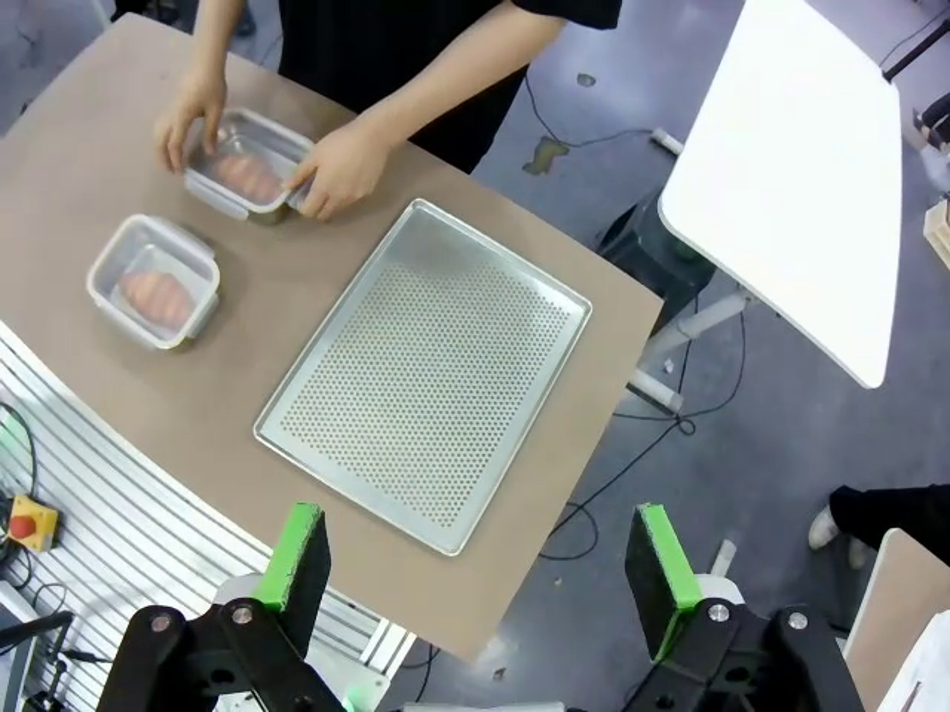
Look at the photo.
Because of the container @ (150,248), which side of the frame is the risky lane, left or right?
left
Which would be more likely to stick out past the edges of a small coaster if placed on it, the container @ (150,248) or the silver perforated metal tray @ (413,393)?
the silver perforated metal tray
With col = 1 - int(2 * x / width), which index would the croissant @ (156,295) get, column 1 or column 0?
column 1
